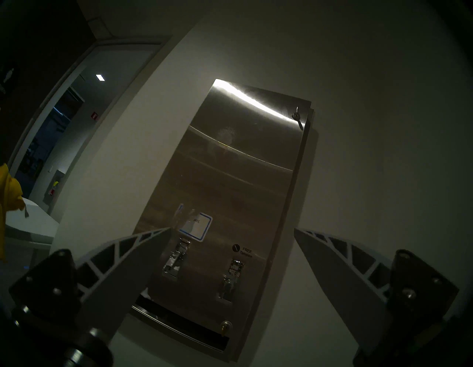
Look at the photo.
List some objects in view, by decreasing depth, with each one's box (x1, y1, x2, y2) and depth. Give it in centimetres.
ceiling light: [213, 79, 298, 124], 53.2 cm
stainless steel dispenser: [132, 79, 312, 361], 43.4 cm

